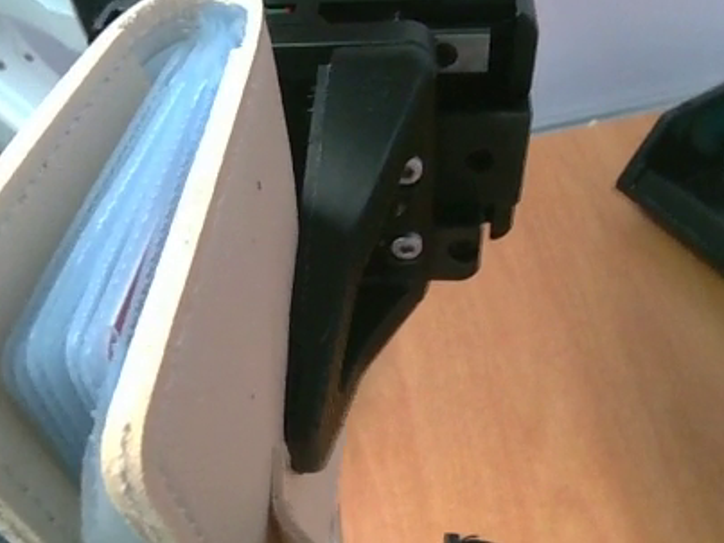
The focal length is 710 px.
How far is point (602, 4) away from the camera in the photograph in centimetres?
69.1

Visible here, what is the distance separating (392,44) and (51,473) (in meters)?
0.107

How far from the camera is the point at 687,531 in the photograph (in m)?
0.417

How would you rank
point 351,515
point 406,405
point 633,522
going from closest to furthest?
point 633,522
point 351,515
point 406,405

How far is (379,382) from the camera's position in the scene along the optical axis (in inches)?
20.78

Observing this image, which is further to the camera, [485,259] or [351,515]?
[485,259]

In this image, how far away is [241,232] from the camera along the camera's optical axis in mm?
81

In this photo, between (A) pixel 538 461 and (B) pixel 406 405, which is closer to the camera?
(A) pixel 538 461

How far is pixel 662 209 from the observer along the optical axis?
55.5 centimetres

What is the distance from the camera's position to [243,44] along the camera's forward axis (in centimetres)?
8.8

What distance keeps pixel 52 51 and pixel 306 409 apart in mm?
391

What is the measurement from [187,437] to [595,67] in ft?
2.465

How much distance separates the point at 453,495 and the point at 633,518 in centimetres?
10.9

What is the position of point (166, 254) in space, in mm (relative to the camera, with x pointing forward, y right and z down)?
(63, -18, -2)

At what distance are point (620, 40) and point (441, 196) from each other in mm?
623

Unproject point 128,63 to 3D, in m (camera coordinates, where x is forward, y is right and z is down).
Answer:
(0.090, -0.030, -0.026)

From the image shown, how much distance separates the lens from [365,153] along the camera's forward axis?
0.429 feet

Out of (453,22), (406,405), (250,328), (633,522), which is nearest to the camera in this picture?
(250,328)

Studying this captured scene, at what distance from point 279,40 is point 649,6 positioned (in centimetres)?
65.3

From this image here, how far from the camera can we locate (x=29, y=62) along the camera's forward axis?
41.1 centimetres

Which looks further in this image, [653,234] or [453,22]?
[653,234]

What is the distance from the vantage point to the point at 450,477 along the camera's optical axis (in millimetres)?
466

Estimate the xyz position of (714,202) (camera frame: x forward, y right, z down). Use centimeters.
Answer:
(58.6, 28.3, -5.5)
